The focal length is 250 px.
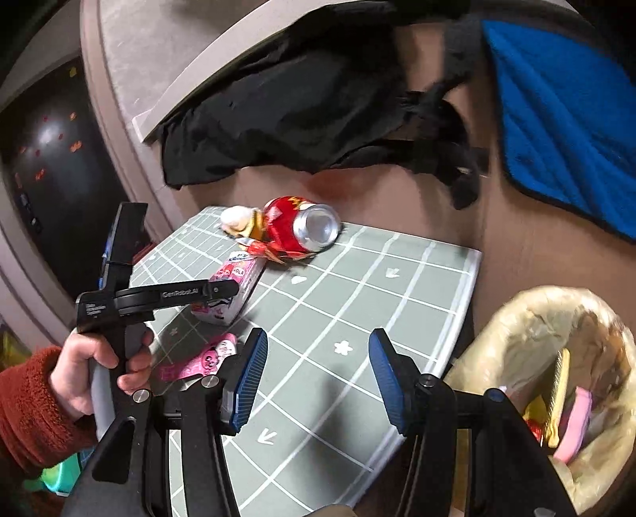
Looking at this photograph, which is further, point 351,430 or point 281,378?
point 281,378

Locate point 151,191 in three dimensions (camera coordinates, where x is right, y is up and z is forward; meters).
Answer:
(-0.596, 0.283, 0.703)

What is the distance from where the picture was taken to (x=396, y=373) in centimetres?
7.8

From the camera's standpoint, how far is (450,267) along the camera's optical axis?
9.08 inches

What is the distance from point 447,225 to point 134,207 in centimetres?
32.2

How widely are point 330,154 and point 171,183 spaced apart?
1.631 feet

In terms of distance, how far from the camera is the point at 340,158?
262 mm

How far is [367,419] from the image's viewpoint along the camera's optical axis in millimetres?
151

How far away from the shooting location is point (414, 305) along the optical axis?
21.4 centimetres

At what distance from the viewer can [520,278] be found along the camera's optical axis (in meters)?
0.22

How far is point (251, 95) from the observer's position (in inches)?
10.30

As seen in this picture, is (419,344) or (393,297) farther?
(393,297)

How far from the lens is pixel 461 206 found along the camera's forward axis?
16.2 cm

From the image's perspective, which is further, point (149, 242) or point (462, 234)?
point (149, 242)

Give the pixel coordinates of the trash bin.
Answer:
(549, 318)

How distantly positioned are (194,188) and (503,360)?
29.88 inches

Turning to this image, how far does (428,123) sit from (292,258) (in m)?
0.22

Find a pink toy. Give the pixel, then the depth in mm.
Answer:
(199, 362), 207 mm

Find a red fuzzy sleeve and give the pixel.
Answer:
(28, 410)

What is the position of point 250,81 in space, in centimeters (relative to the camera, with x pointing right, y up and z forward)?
(-9.1, 25.9, 25.4)

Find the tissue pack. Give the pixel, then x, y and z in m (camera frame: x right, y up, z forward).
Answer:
(241, 298), at (-0.085, -0.033, 0.268)
